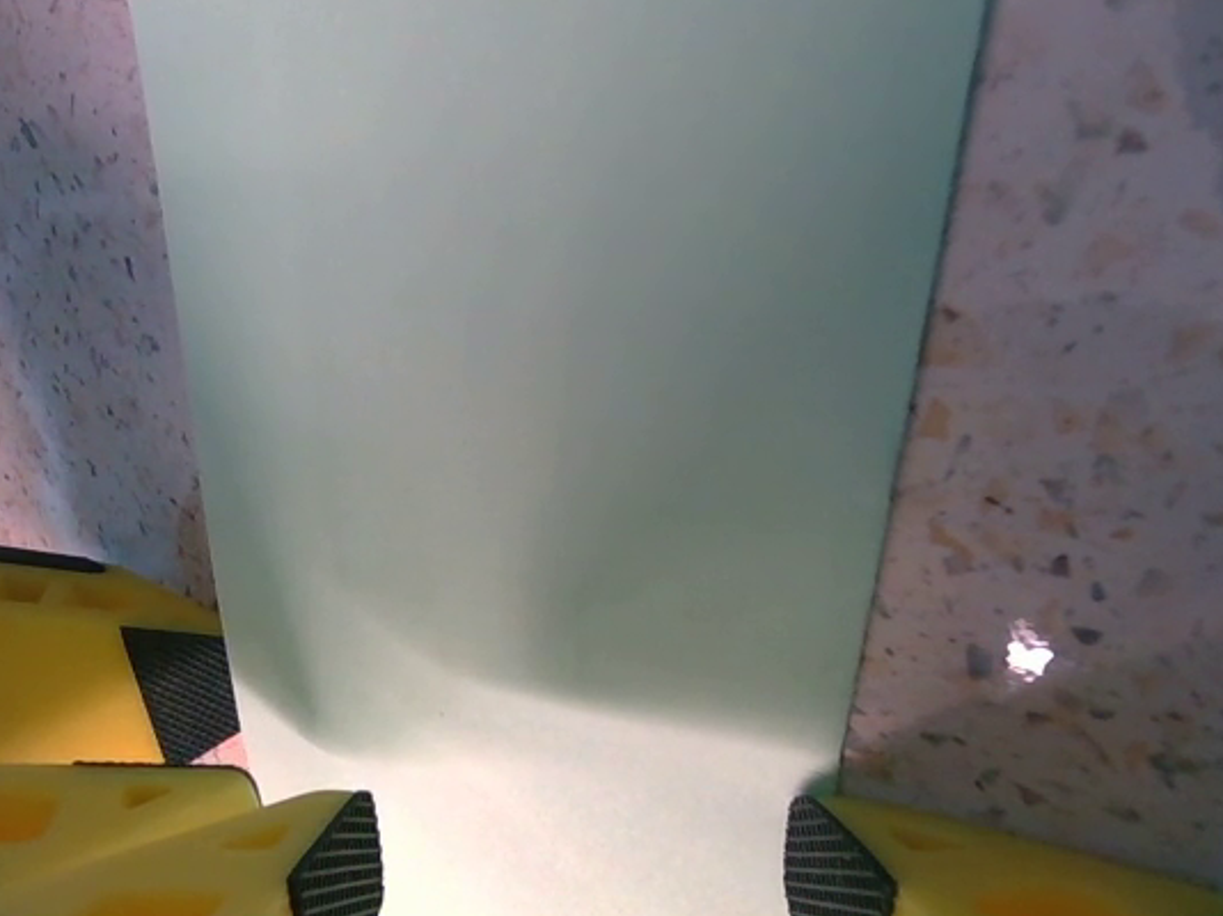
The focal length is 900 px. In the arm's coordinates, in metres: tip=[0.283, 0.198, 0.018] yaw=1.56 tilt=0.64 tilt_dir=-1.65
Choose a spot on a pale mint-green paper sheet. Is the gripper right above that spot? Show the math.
Pale mint-green paper sheet: at (555, 234)
Going straight down, the gripper lands at: (658, 765)
Gap right in the image ≈ -0.013 m
Gap up in the image ≈ 0.059 m
Image right, in the arm's axes = (cos(yaw), sin(yaw)) = (cos(1.56), sin(1.56)) = (0.011, 1.000)
Image up, in the arm's axes = (-sin(yaw), cos(yaw)) = (-1.000, 0.011)
Move = gap right * image right + gap up * image up = -0.013 * (0.011, 1.000) + 0.059 * (-1.000, 0.011) = (-0.059, -0.012) m
Goal = tip + move = (0.283, 0.198) + (-0.059, -0.012) = (0.224, 0.186) m
Distance to move = sqrt((-0.059)^2 + (-0.012)^2) = 0.060 m
Lined up (within 0.02 m)? 0.060 >= 0.02, so no
